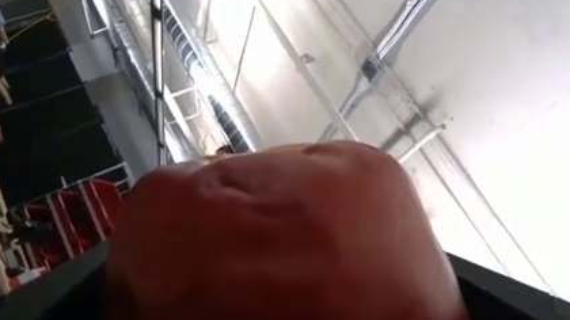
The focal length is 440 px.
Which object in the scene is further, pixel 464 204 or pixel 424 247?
pixel 464 204

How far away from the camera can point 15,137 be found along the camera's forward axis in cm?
440.1

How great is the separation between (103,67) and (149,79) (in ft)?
2.127

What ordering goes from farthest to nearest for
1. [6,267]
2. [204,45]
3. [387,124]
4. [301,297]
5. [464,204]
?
1. [204,45]
2. [387,124]
3. [464,204]
4. [6,267]
5. [301,297]

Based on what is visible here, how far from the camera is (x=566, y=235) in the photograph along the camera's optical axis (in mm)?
2493

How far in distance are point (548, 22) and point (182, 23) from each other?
3.961 meters

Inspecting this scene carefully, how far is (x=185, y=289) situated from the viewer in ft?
0.227

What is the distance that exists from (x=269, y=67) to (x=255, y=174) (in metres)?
4.318

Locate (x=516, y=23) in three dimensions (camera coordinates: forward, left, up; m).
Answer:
(2.346, -1.120, 0.664)

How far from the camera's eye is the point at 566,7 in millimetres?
2144

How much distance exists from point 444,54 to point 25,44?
15.289ft

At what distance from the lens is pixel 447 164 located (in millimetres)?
2994

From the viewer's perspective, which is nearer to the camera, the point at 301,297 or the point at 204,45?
the point at 301,297

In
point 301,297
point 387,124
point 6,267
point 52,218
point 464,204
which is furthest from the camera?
point 52,218

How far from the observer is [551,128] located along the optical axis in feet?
7.774

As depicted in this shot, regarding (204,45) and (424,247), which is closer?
(424,247)

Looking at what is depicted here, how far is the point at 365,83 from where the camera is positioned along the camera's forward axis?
10.944ft

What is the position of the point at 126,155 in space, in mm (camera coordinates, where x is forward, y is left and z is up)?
(5305, 1979, 62)

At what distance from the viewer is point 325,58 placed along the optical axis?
3636 mm

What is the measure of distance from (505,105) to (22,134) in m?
4.444

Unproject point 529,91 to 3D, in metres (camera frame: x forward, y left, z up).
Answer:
(2.396, -1.217, 0.339)

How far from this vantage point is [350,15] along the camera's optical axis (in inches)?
126.09

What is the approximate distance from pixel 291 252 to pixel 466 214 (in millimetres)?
3124
